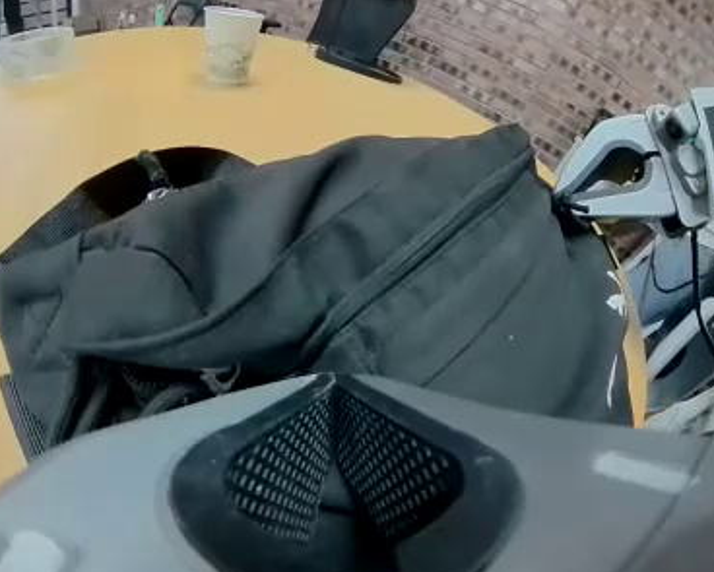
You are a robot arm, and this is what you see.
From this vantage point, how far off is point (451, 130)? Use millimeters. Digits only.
448
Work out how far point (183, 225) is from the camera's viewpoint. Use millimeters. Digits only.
86
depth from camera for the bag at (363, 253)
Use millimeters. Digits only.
125
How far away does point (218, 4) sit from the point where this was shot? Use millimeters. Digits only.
1431
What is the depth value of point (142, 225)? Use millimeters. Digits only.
74
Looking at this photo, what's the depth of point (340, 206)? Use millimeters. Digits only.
131
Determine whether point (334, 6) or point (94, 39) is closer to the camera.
point (94, 39)
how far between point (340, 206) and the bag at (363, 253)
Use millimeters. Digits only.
25
